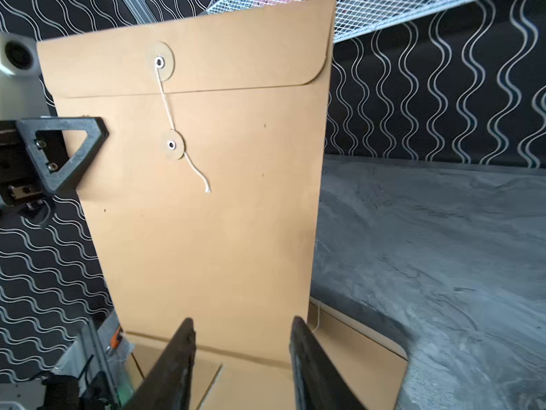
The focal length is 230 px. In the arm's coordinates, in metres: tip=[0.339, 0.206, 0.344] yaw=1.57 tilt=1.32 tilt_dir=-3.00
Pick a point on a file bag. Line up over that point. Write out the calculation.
File bag: at (209, 213)
Where the gripper would land: below the picture
Error right in the picture ~ -0.049 m
Error up in the picture ~ 0.107 m
Picture right, in the arm's axes = (cos(yaw), sin(yaw)) = (cos(1.57), sin(1.57)) = (0.001, 1.000)
Picture up, in the arm's axes = (-sin(yaw), cos(yaw)) = (-1.000, 0.001)
Move = error right * picture right + error up * picture up = -0.049 * (0.001, 1.000) + 0.107 * (-1.000, 0.001) = (-0.107, -0.049) m
Goal = tip + move = (0.339, 0.206) + (-0.107, -0.049) = (0.232, 0.157) m
Distance to move = sqrt((-0.107)**2 + (-0.049)**2) = 0.118 m
Already lined up (within 0.02 m)? 0.118 >= 0.02, so no
